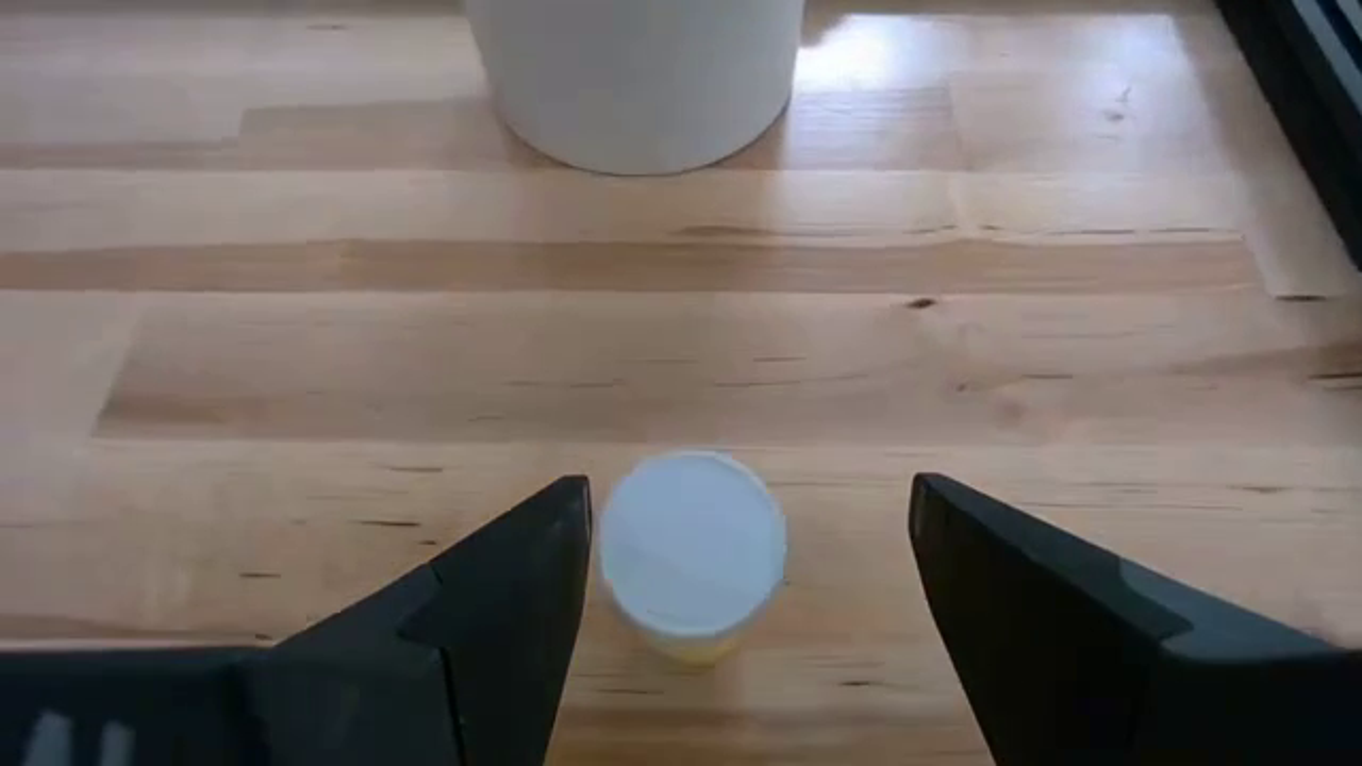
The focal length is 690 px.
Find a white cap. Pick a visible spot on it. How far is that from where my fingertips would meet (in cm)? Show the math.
Where the fingertips would meet: pixel (762, 498), depth ≈ 10.9 cm
White cap: pixel (692, 524), depth ≈ 9.9 cm
Forward = object depth - fingertip depth = 9.9 - 10.9 = -1.0 cm
Right of the fingertips ≈ -1.1 cm
Down from the fingertips ≈ 0.2 cm
Distance = sqrt(forward^2 + right^2 + down^2) = sqrt((-1.0)^2 + (-1.1)^2 + 0.2^2) = 1.5 cm
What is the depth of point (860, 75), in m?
0.216
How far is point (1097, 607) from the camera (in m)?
0.064
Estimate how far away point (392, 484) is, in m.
0.160
